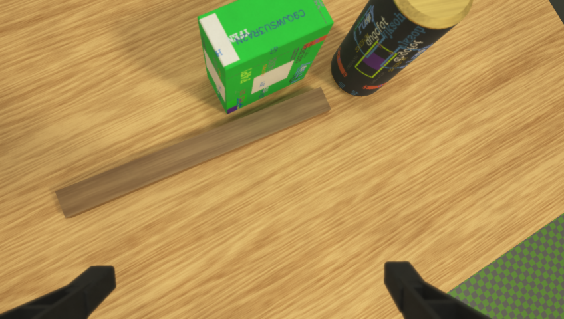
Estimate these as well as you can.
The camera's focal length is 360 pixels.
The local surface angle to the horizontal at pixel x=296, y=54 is 90 degrees.
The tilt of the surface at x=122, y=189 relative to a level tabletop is 0 degrees.
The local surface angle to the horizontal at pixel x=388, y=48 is 90 degrees.
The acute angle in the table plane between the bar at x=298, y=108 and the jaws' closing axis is 23 degrees.
